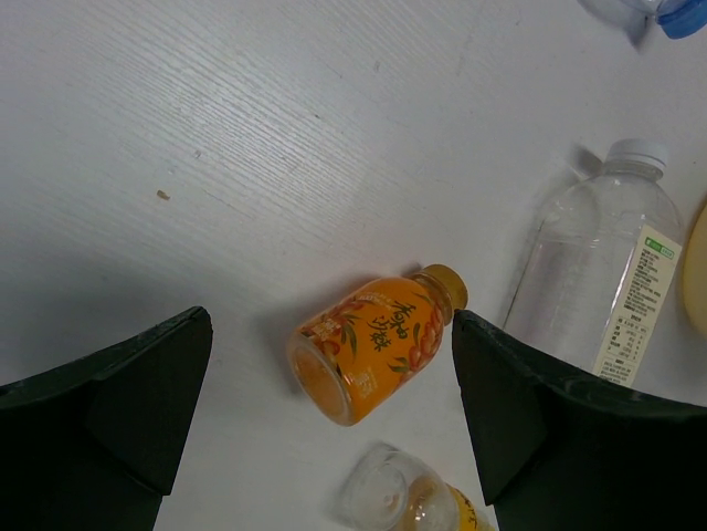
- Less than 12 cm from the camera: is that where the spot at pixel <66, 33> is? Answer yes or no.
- no
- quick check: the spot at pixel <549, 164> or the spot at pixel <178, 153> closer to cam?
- the spot at pixel <178, 153>
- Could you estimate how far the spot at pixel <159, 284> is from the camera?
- around 24.5 cm
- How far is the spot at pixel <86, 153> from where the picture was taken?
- around 22.0 cm
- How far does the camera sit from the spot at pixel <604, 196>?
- around 31.4 cm
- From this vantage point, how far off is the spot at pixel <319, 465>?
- around 31.1 cm
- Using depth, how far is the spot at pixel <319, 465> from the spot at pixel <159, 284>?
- around 17.1 cm
